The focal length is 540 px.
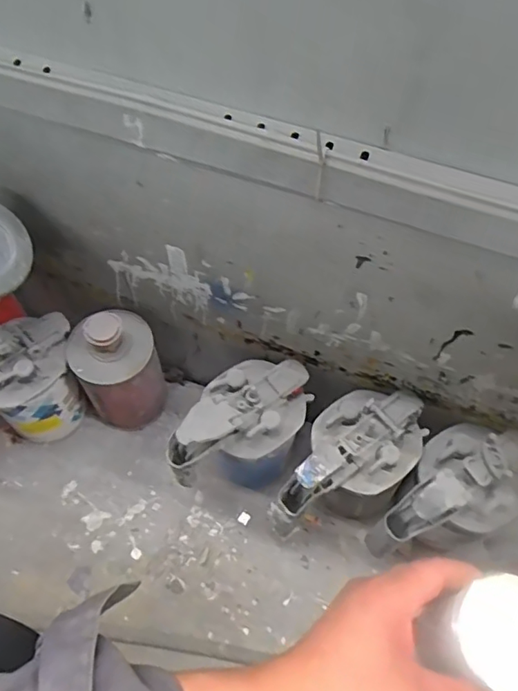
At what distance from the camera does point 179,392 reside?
30.30 inches

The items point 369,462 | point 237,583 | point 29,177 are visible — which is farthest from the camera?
point 237,583

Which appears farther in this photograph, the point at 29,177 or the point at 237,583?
the point at 237,583

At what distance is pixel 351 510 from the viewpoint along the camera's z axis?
0.672m

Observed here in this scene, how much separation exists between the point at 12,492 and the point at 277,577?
35.6 centimetres

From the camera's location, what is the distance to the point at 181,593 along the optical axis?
0.639m

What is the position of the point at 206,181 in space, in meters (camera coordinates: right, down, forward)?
(-0.042, -0.131, 0.430)

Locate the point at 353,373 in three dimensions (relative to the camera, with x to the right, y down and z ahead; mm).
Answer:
(110, 32, 625)

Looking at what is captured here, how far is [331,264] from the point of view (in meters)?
0.486

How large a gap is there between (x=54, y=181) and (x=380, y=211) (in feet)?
1.020

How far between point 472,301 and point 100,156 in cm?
34.1

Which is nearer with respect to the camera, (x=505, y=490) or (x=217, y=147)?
(x=217, y=147)

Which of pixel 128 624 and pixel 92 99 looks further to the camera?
pixel 128 624

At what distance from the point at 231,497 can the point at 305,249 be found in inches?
14.57

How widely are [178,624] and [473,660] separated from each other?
0.414m

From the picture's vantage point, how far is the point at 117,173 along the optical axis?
468mm

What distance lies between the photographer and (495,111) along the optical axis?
328 millimetres

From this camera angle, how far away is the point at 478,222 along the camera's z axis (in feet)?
1.188

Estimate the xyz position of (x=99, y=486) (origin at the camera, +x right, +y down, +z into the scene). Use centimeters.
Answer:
(-20.5, 18.0, 69.1)

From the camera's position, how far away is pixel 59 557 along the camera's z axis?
672mm

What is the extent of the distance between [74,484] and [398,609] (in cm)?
49.9

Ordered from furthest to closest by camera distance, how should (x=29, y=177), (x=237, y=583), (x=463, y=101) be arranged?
(x=237, y=583), (x=29, y=177), (x=463, y=101)

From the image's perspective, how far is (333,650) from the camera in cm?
29.6
